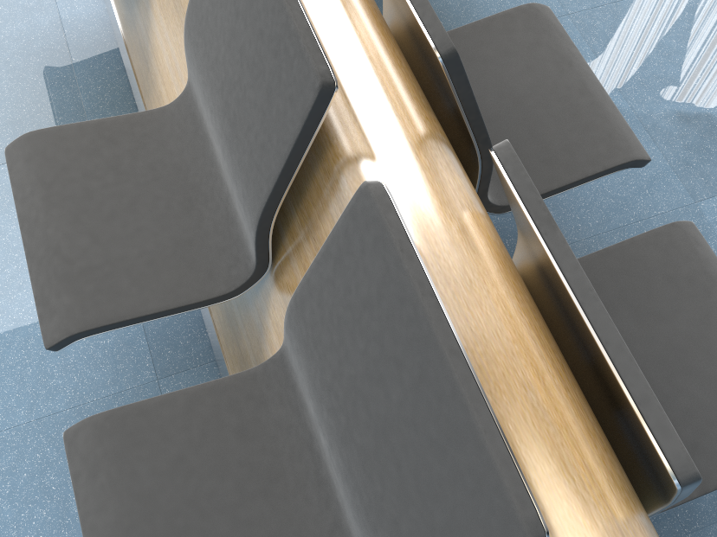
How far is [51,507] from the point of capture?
1652mm

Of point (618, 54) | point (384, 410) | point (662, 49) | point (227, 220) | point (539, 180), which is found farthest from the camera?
point (662, 49)

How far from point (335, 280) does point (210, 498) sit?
47cm

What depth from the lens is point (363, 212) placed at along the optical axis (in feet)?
3.30

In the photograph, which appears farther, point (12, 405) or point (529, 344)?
point (12, 405)

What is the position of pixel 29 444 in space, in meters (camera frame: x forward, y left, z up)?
(1.71, 0.73, -0.39)

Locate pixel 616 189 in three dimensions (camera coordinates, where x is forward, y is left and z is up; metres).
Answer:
(2.09, -0.70, 0.21)

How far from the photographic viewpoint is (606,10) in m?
2.41

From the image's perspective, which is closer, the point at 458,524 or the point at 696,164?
the point at 458,524

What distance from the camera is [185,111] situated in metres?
1.66

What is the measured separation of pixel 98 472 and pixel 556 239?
847 mm

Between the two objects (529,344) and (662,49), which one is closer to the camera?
(529,344)

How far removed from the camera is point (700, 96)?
2185mm

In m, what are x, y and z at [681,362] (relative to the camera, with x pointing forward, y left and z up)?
(1.43, -0.60, -0.18)

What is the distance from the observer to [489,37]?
5.90 feet

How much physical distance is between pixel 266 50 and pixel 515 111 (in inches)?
27.5

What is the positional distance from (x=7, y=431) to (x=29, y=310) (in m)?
0.30

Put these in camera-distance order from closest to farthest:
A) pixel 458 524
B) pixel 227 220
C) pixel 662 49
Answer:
1. pixel 458 524
2. pixel 227 220
3. pixel 662 49

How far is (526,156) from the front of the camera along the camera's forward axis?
1.65m

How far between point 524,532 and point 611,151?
1057 mm

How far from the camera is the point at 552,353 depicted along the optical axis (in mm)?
1029

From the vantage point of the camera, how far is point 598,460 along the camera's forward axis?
95 cm

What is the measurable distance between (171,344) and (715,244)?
4.66 feet
